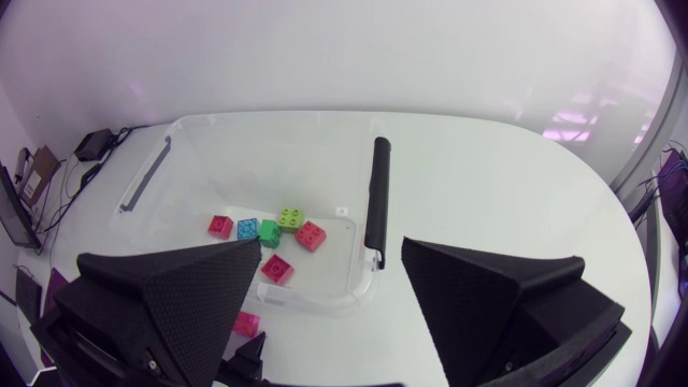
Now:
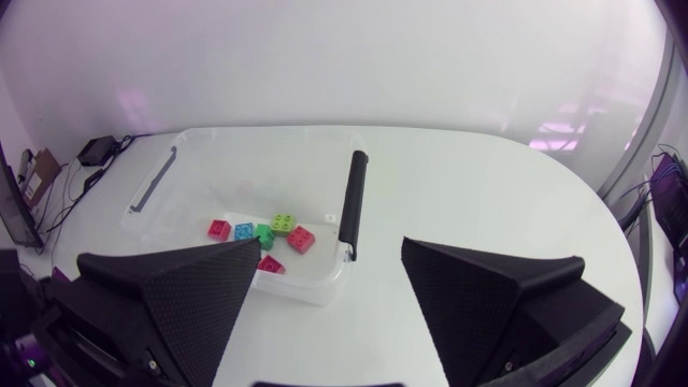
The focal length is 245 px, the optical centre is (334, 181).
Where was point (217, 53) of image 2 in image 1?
[216, 36]
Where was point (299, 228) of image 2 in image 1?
[308, 223]
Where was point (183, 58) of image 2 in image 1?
[180, 43]
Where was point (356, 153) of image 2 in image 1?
[378, 140]
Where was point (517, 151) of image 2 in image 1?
[532, 141]
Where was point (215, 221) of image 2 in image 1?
[216, 217]
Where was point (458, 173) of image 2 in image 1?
[475, 163]
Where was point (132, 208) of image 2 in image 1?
[123, 206]
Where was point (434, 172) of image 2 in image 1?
[451, 161]
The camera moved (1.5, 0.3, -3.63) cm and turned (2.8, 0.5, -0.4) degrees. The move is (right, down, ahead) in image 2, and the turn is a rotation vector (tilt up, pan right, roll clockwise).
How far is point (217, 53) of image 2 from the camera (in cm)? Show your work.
Match in image 1: (216, 36)
Lens distortion: too large to triangulate
Estimated depth ≈ 47.6 cm
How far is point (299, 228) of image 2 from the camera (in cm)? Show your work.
Match in image 1: (308, 223)
Lens distortion: small
Without the rotation = (308, 223) rotated by (-2.8, -0.5, 0.4) degrees = (305, 235)
Parallax in y = 235 − 228 = 7 px, too small to triangulate
Estimated depth ≈ 37.5 cm
